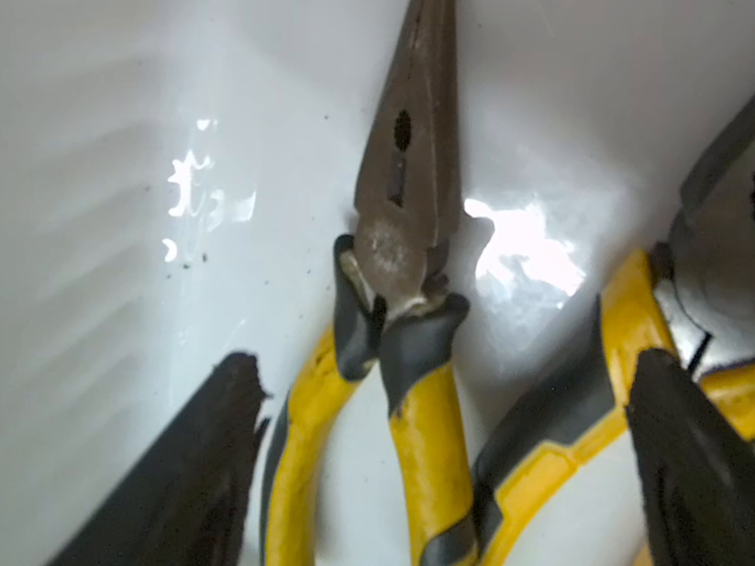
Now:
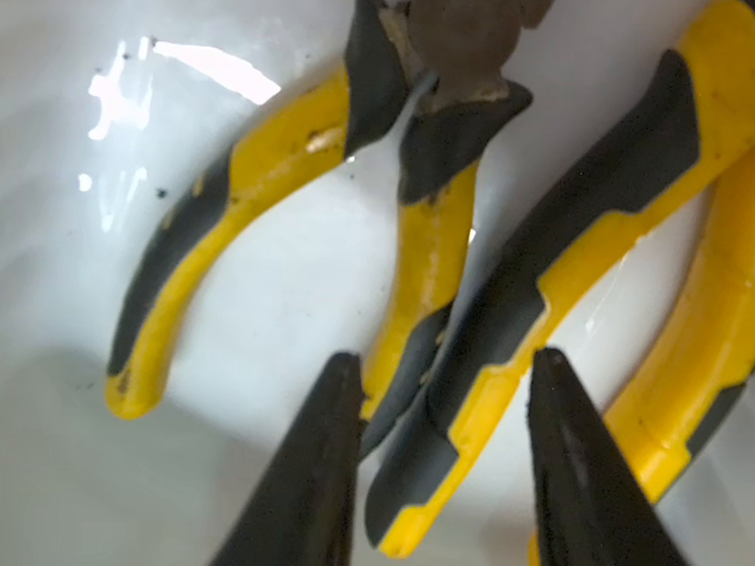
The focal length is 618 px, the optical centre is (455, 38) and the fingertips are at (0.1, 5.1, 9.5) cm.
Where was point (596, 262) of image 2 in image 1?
[542, 485]
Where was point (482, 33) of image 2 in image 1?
[400, 257]
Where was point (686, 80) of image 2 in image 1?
[599, 336]
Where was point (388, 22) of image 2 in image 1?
[345, 260]
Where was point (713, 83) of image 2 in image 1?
[618, 342]
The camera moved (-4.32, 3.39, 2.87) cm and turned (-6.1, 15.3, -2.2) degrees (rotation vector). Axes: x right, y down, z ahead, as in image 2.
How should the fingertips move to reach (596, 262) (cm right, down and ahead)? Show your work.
Match in image 1: (542, 485)
Lens distortion: small
Without the rotation = (542, 485) rotated by (6.1, -15.3, 2.2) degrees = (361, 392)
Disparity in x = 361 - 596 = -235 px
Pixels from centre = 361 - 455 = -94 px
Depth = (focal length · move right - pixels from centre · move ahead) / disparity = (618 · (-4.32) - (-94) · 2.87) / (-235) = (-2669.76 - (-269.78)) / (-235) = -2399.98 / (-235) = 10.2 cm
Right of the camera ≈ 2.3 cm
Down from the camera ≈ 3.5 cm
Offset = (right, down, depth) - fingertips = (2.3, 3.5, 10.2) - (0.1, 5.1, 9.5) = (2.2, -1.6, 0.7) cm
Would closing now pinch that exact spot? maybe
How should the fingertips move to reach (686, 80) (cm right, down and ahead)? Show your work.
Match in image 1: (599, 336)
Lens distortion: small
Without the rotation = (599, 336) rotated by (6.1, -15.3, 2.2) degrees = (419, 255)
Disparity in x = 419 - 686 = -267 px
Pixels from centre = 419 - 455 = -36 px
Depth = (focal length · move right - pixels from centre · move ahead) / disparity = (618 · (-4.32) - (-36) · 2.87) / (-267) = (-2669.76 - (-103.32)) / (-267) = -2566.44 / (-267) = 9.6 cm
Right of the camera = (x - centre x) · depth / focal length = (686 - 455) · 9.6 / 618 = 3.6 cm
Down from the camera = (y - centre y) · depth / focal length = (80 - 38) · 9.6 / 618 = 0.7 cm
Offset = (right, down, depth) - fingertips = (3.6, 0.7, 9.6) - (0.1, 5.1, 9.5) = (3.5, -4.4, 0.1) cm
Would closing now pinch that exact spot? no
